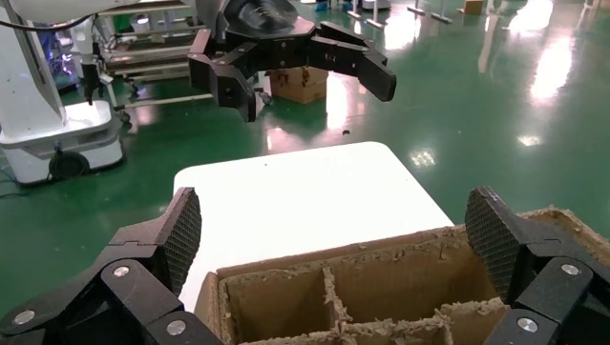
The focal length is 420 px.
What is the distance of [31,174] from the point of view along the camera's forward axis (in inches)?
88.45

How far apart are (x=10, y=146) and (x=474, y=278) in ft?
7.824

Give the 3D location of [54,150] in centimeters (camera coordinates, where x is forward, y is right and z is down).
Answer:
(222.5, -134.5, -12.1)

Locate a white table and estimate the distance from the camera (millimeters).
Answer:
(307, 192), 971 millimeters

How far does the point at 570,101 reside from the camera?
305.2 cm

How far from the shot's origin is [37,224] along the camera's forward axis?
6.597 feet

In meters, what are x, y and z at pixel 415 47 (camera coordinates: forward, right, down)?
(4.198, 1.115, -1.264)

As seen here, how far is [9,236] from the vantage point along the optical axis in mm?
1935

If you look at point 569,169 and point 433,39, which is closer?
point 569,169

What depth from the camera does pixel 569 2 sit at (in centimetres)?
561.4

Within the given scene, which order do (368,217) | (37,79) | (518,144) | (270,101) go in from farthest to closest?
1. (270,101)
2. (518,144)
3. (37,79)
4. (368,217)

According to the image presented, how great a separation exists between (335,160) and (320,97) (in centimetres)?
215.5

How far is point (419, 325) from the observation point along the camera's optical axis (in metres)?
0.364

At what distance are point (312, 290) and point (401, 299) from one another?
0.110m

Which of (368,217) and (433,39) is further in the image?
(433,39)

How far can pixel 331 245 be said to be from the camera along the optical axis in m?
0.819

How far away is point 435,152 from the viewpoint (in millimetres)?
2508

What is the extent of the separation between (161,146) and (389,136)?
4.733 feet
